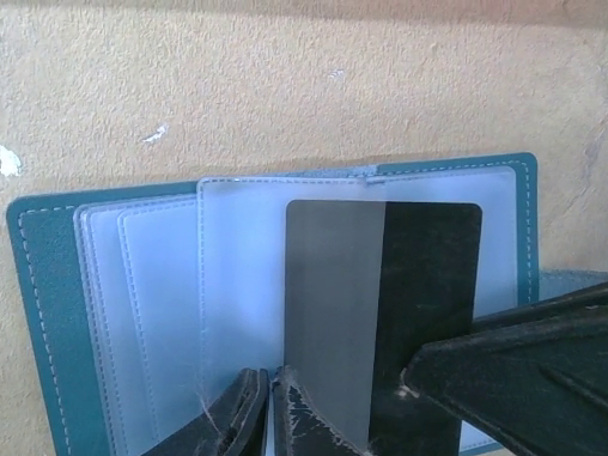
Relative to the jaws, the side-to-side position of the slate-blue card holder located at (37, 311) is 6 cm to the left.
Relative to the jaws, the side-to-side position of the dark credit card located at (432, 287) is 5 cm to the right.
The approach depth from the fingertips to the dark credit card located at (432, 287) is about 3 cm.
